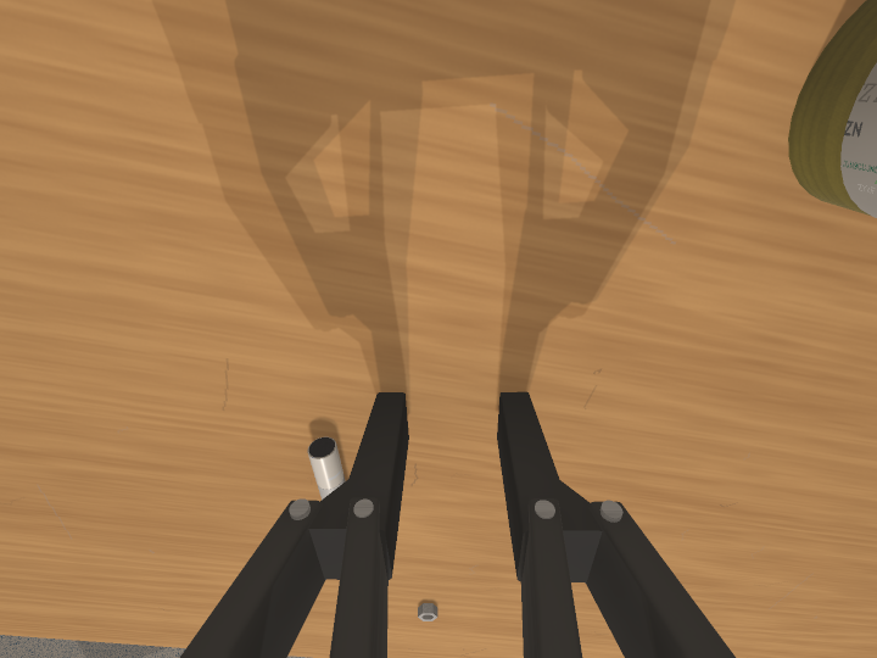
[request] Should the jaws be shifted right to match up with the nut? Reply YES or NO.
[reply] NO
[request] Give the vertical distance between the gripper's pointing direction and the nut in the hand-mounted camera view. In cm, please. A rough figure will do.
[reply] 15 cm down
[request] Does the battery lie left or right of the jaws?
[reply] left
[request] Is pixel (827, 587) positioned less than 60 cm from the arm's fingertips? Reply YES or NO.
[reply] YES
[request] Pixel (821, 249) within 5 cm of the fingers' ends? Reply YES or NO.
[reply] NO
